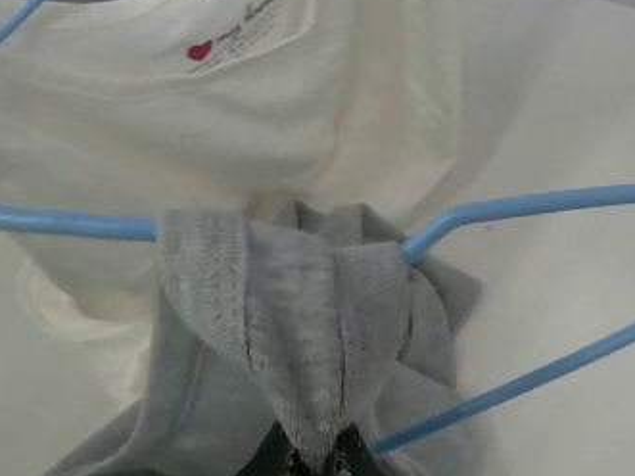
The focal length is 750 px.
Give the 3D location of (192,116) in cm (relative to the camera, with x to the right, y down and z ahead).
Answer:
(-6.3, -6.1, 38.9)

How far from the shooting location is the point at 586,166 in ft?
1.765

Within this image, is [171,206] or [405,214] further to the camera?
[405,214]

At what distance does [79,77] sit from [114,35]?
2.8cm

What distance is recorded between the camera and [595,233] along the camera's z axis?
0.507 metres

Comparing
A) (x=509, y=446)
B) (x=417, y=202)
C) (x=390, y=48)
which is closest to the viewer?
(x=509, y=446)

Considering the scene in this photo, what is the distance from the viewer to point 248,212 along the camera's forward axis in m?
0.508

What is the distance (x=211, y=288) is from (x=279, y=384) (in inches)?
0.91

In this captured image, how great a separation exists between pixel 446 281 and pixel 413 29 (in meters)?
0.160

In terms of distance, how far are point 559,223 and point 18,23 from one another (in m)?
0.364

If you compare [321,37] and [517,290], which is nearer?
[321,37]

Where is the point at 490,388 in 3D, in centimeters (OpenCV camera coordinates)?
(10.9, 9.5, 46.5)

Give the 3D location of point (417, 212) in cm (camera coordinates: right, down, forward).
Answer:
(7.2, -1.8, 54.9)

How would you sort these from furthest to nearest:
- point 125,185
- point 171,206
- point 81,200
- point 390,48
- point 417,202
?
1. point 417,202
2. point 390,48
3. point 171,206
4. point 125,185
5. point 81,200

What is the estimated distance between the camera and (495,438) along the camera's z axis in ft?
1.462

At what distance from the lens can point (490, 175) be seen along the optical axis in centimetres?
55.5

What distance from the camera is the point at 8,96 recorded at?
11.86 inches

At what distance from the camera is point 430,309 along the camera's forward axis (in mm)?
476

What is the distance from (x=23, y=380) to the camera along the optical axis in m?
0.559

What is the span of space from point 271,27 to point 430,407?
0.773 feet

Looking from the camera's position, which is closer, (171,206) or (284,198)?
(171,206)

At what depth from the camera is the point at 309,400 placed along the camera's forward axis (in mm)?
132

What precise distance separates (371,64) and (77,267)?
24.5 cm
